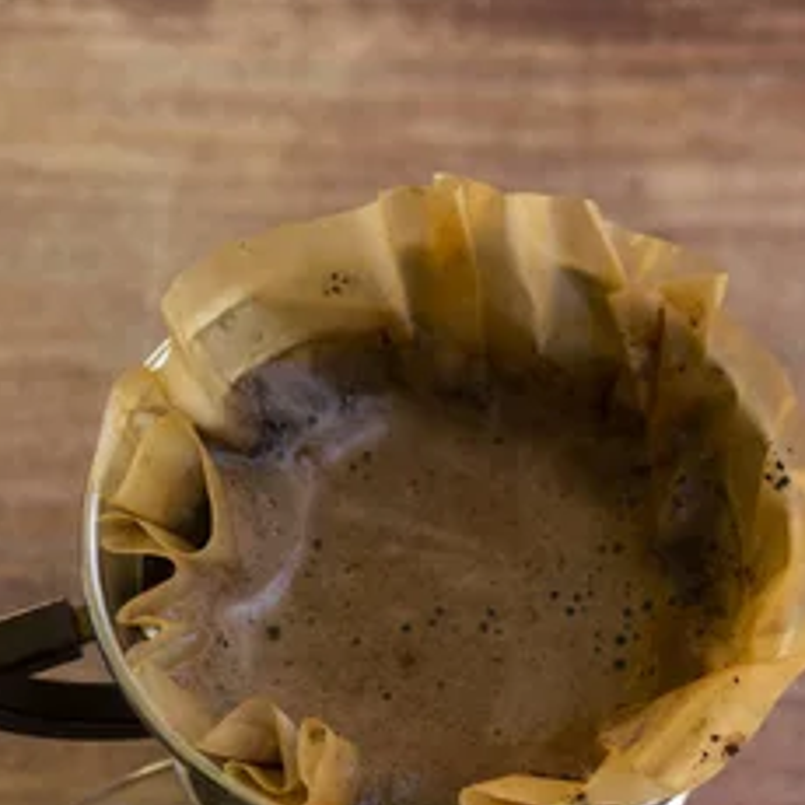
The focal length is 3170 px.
In camera coordinates, the paper coffee filter at <491, 330> has a depth of 58cm.
